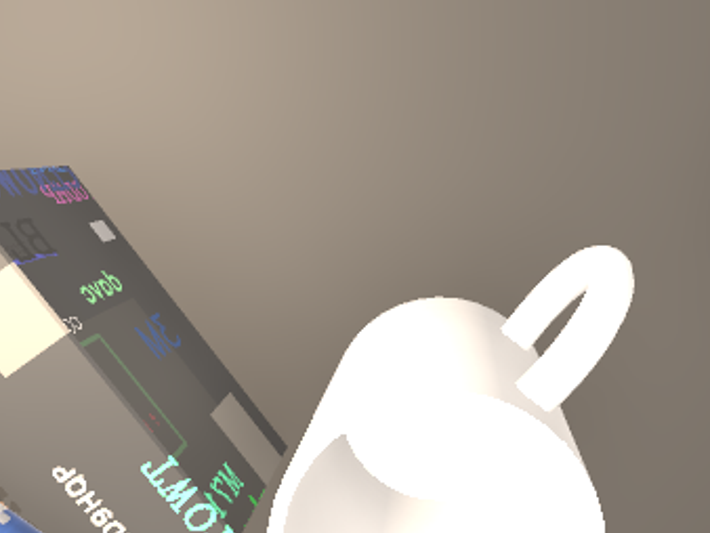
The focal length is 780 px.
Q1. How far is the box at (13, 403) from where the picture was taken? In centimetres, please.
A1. about 19.6 cm

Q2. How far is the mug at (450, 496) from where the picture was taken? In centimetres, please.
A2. about 24.7 cm

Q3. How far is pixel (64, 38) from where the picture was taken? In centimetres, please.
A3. about 24.2 cm

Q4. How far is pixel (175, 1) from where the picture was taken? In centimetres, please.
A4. about 23.6 cm

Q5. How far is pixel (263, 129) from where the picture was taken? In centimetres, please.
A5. about 23.9 cm

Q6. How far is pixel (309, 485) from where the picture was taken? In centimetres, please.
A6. about 19.2 cm

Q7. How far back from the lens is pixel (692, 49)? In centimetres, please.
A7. about 22.0 cm

